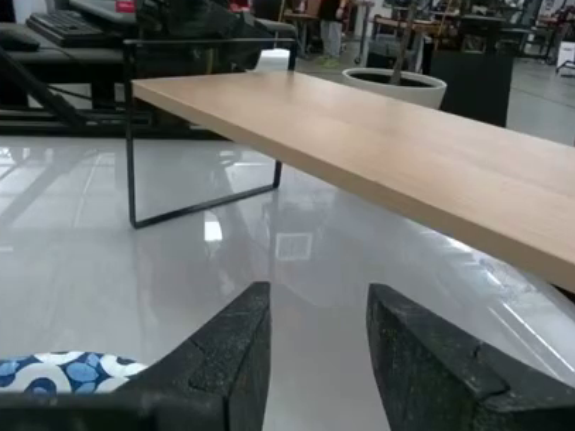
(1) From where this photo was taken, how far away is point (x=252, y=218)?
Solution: 0.521 metres.
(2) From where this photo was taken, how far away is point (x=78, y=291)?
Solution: 0.370 metres.
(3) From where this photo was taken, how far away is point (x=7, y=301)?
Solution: 0.348 metres.
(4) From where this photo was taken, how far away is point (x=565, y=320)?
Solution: 0.405 metres.
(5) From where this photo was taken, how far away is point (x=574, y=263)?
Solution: 0.180 metres.
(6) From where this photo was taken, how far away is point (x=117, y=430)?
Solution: 0.035 metres.
